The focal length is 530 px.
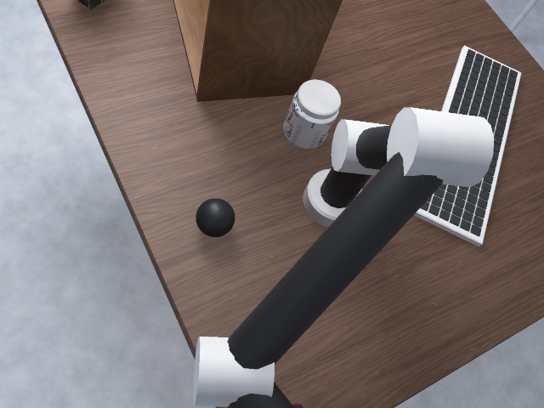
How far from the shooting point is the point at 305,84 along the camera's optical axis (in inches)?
32.80

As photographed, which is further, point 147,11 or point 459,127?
point 147,11

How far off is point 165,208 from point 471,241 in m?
0.498

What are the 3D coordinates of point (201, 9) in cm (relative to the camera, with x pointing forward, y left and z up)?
(98.4, 13.2, 36.1)

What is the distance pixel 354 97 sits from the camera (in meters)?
0.974

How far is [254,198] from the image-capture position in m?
0.831

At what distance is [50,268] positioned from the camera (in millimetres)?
1415

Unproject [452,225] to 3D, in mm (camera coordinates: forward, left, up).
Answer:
(869, -297, -36)

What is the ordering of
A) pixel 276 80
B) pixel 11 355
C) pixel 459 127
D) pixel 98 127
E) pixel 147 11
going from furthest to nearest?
pixel 11 355, pixel 147 11, pixel 276 80, pixel 98 127, pixel 459 127

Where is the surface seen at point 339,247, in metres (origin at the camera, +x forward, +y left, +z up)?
(0.515, -0.066, -0.043)

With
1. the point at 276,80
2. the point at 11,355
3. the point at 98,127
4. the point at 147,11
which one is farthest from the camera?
the point at 11,355

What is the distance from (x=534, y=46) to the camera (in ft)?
7.511

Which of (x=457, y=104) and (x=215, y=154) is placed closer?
(x=215, y=154)

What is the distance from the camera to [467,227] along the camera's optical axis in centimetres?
87.0

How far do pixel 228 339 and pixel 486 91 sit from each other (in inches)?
29.76

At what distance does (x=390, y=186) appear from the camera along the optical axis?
19.92 inches

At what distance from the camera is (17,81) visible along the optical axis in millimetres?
1662

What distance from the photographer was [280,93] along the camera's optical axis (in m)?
0.931

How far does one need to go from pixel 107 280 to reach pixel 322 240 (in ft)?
3.423

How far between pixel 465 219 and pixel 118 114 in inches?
23.36

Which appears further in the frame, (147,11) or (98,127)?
(147,11)

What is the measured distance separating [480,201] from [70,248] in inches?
42.12

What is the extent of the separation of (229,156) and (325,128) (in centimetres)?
16.2
